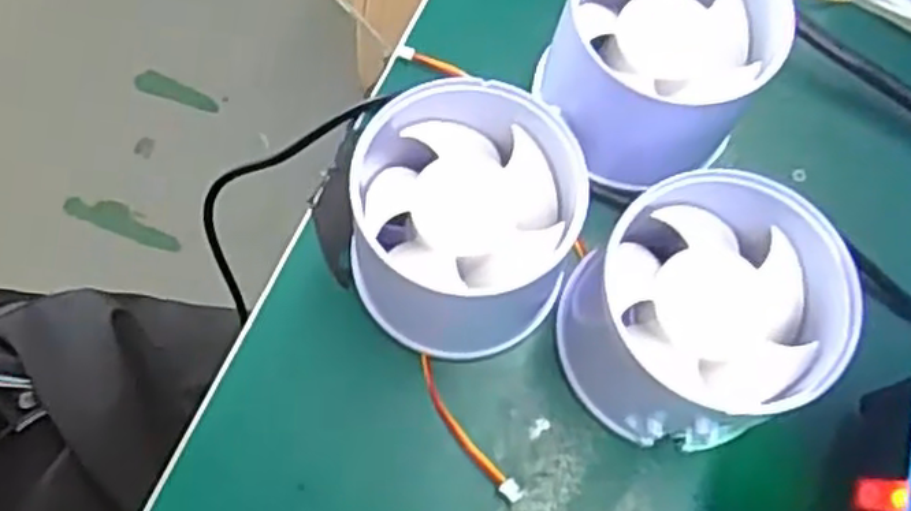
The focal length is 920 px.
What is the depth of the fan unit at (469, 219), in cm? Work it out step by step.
Opposite edges: (468, 78), (468, 362)
Real span ≈ 6.9 cm
Span in the image = 362 - 78 = 284 px
Depth = focal length · real span / span in the image = 920 · 6.9 / 284 = 22.4 cm
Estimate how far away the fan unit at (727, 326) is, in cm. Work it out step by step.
Opposite edges: (556, 311), (864, 309)
Real span ≈ 7.1 cm
Span in the image = √((864 - 556)² + (311 - 309)²) = 308 px
Depth = focal length · real span / span in the image = 920 · 7.1 / 308 = 21.2 cm
